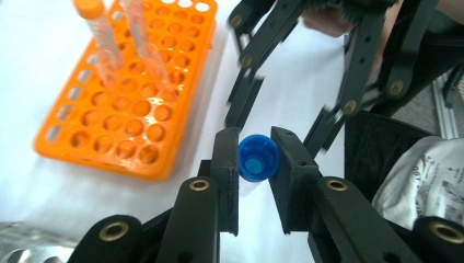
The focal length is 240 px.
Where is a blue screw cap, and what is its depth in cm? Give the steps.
Location: (259, 159)
Endpoints: (258, 134), (258, 181)
Apparent size = 181 - 134 = 47 px
Physical size ≈ 1.9 cm
Distance = focal length · physical size / apparent size = 240 · 1.9 / 47 = 9.7 cm
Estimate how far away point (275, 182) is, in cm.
9.7
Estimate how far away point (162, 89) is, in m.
0.248
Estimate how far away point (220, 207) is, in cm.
8.0
